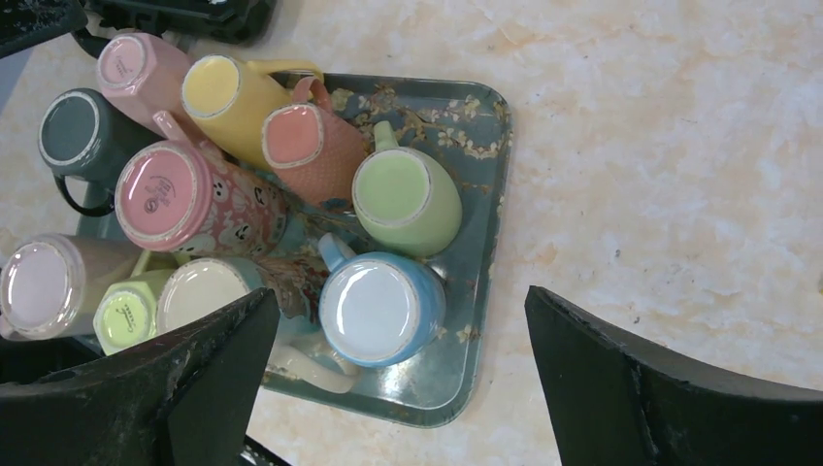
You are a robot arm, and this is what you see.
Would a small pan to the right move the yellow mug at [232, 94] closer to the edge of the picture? yes
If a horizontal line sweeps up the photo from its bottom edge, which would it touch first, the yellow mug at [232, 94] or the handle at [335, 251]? the handle
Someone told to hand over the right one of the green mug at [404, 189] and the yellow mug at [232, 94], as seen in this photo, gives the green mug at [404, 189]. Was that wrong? no
